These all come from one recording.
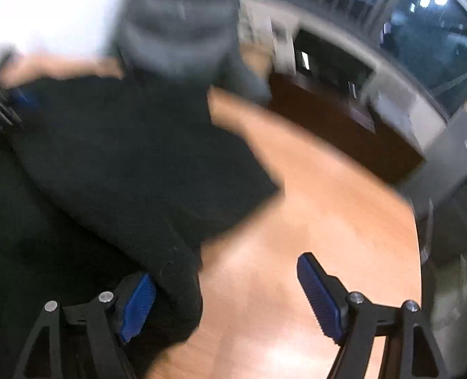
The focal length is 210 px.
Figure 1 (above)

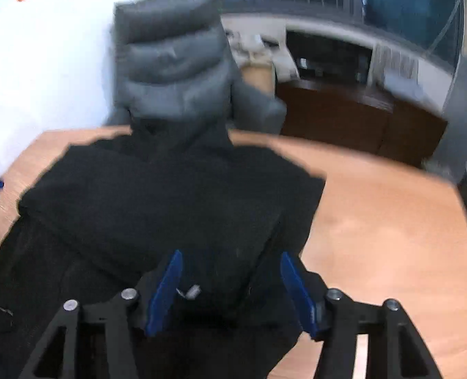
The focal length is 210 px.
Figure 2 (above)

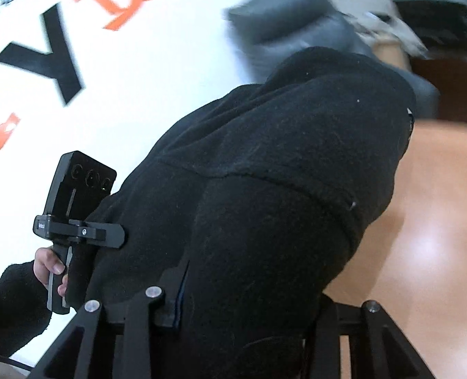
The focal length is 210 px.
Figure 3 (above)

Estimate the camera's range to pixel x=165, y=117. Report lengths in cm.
Somewhere near 86.3 cm.

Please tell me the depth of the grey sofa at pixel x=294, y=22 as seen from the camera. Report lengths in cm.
It's roughly 68.5 cm from the lens.

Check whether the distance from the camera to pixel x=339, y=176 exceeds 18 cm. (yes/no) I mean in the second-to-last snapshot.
Yes

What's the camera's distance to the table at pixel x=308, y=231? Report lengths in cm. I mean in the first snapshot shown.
Estimated at 25.3 cm.

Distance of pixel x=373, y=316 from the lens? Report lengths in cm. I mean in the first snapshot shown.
Maybe 5.3 cm.

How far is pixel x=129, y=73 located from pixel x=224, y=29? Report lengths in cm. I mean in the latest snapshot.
Straight line: 61.1 cm.

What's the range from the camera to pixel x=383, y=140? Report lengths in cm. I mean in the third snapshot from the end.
Estimated at 109.3 cm.

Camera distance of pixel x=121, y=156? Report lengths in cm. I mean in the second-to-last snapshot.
Estimated at 33.5 cm.

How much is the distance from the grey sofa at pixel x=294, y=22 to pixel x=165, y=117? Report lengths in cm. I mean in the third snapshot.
That's roughly 72.4 cm.

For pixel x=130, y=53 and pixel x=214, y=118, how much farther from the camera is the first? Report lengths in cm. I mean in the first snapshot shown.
The gap is 40.0 cm.

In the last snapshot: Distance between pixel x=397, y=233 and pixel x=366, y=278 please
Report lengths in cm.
Looks like 6.3 cm.

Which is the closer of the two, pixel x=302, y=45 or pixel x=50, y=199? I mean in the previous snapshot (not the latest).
Looks like pixel x=50, y=199.

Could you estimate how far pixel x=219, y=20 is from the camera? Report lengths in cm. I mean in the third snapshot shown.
Around 92.6 cm.

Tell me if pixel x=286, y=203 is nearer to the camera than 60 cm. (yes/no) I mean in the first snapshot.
Yes

